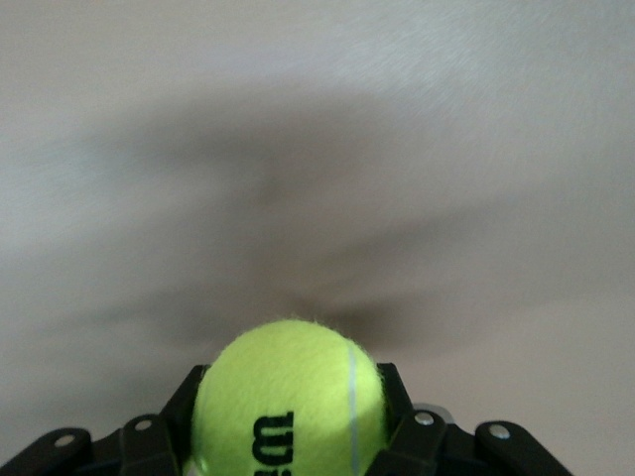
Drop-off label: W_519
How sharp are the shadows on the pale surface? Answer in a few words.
Soft and blurry
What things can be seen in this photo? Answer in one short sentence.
A tennis ball, the gripper's fingers and a pale surface with shadows on it are in view.
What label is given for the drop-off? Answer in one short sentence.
The drop-off label is W_519.
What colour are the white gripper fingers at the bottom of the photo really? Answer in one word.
Black
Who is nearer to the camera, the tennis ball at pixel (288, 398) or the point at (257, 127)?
the tennis ball at pixel (288, 398)
